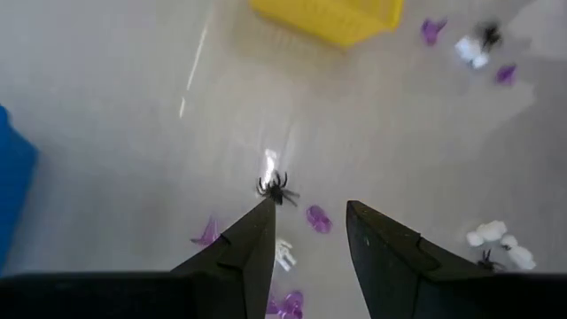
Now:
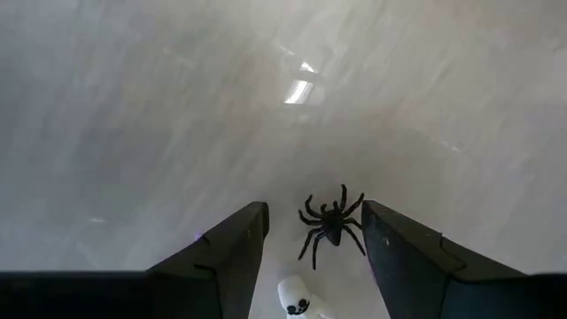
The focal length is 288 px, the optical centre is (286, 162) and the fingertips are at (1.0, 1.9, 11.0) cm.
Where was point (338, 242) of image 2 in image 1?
[281, 203]
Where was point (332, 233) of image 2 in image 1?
[277, 199]
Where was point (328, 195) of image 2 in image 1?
[269, 177]
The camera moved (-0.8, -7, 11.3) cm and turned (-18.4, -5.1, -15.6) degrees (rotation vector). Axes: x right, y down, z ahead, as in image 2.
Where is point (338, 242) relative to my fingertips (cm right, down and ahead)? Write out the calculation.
In image 1: (281, 203)
Lens distortion: small
With the camera's turn undone = (281, 203) rotated by (18.4, 5.1, 15.6) degrees = (308, 111)
Disparity in y = 111 - 242 = -131 px
Pixels from centre = 111 - 162 = -51 px
Depth = (focal length * move down - pixels from centre * move ahead) / disparity = (288 * (-7) - (-51) * 11.3) / (-131) = (-2016 - (-576.3)) / (-131) = -1439.7 / (-131) = 11.0 cm
Right of the camera = (x - centre x) * depth / focal length = (338 - 286) * 11.0 / 288 = 2.0 cm
Down from the camera = (y - centre y) * depth / focal length = (242 - 162) * 11.0 / 288 = 3.1 cm
From the fingertips = (right, down, depth) - fingertips = (2.0, 3.1, 11.0) - (1.0, 1.9, 11.0) = (1.0, 1.2, 0.0) cm
Is that point where the fingertips would close? maybe
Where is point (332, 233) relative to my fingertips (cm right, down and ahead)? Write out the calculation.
In image 1: (277, 199)
Lens distortion: small
With the camera's turn undone = (277, 199) rotated by (18.4, 5.1, 15.6) degrees = (306, 106)
Disparity in y = 106 - 233 = -127 px
Pixels from centre = 106 - 162 = -56 px
Depth = (focal length * move down - pixels from centre * move ahead) / disparity = (288 * (-7) - (-56) * 11.3) / (-127) = (-2016 - (-632.8)) / (-127) = -1383.2 / (-127) = 10.9 cm
Right of the camera = (x - centre x) * depth / focal length = (332 - 286) * 10.9 / 288 = 1.7 cm
Down from the camera = (y - centre y) * depth / focal length = (233 - 162) * 10.9 / 288 = 2.7 cm
From the fingertips = (right, down, depth) - fingertips = (1.7, 2.7, 10.9) - (1.0, 1.9, 11.0) = (0.7, 0.8, -0.1) cm
Is that point where the fingertips would close? yes
